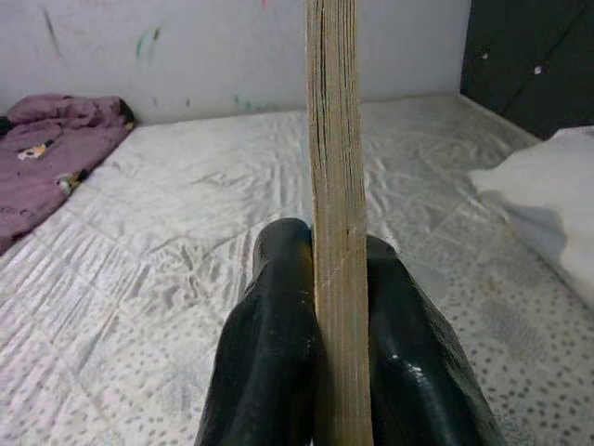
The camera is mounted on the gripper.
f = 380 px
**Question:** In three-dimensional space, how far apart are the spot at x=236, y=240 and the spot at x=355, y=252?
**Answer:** 694 mm

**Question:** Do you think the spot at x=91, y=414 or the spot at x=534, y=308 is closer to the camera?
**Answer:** The spot at x=91, y=414

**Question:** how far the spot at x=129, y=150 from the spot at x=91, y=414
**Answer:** 943 mm

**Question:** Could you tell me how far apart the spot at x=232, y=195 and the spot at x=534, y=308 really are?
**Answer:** 645 mm

